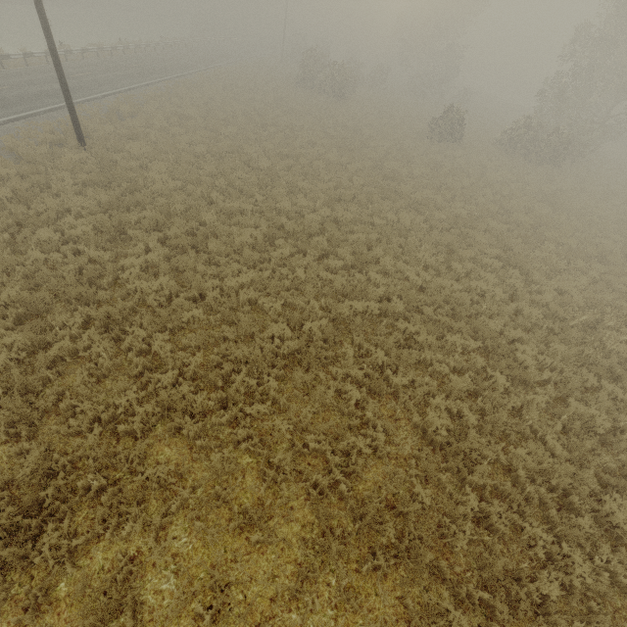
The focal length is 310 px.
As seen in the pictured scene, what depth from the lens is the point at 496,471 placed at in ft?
22.0

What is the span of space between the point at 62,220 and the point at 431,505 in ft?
41.7

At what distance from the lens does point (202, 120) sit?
19906 millimetres

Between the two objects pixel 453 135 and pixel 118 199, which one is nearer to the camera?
pixel 118 199

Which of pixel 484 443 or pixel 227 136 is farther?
pixel 227 136

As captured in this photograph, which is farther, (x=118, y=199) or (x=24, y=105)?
(x=24, y=105)

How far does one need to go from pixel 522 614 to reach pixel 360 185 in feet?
50.8

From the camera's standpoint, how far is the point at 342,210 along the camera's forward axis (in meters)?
13.0

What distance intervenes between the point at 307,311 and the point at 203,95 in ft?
76.7

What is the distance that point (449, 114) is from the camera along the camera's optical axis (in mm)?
24141

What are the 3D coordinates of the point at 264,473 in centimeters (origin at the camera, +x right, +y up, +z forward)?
(-93, -300, 586)

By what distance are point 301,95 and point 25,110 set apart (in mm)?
22008

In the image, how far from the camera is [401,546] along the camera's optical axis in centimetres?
530

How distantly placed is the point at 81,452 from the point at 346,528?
15.9 ft

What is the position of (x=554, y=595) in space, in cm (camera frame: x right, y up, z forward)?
(385, -449, 499)

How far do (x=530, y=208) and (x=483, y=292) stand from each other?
988 cm

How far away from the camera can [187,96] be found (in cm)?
2434

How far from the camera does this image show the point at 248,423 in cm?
642

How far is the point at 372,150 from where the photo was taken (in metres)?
19.7

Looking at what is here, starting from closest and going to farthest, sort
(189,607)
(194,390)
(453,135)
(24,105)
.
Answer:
(189,607), (194,390), (24,105), (453,135)

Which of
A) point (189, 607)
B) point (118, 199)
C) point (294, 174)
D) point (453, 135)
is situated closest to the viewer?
point (189, 607)
